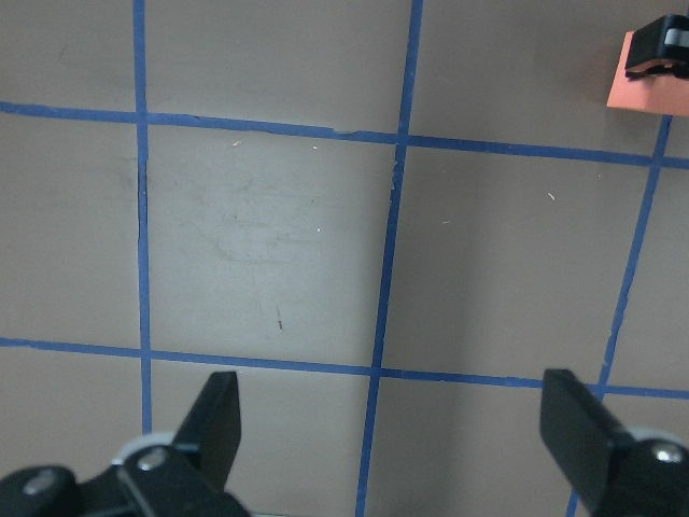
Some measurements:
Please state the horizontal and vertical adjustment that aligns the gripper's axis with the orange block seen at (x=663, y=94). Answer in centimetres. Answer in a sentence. To line the gripper up with the orange block seen at (x=663, y=94) in its own frame, it should move 23.0 centimetres right and 11.6 centimetres up.
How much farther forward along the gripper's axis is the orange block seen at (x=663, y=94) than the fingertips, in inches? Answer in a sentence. To be level with the orange block seen at (x=663, y=94), the gripper must still advance 10.9 inches.
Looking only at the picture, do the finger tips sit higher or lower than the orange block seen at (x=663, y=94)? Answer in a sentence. In the picture, the finger tips appear lower than the orange block seen at (x=663, y=94).
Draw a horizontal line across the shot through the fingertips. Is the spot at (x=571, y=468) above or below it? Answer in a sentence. In the shot, the spot at (x=571, y=468) is below the fingertips.
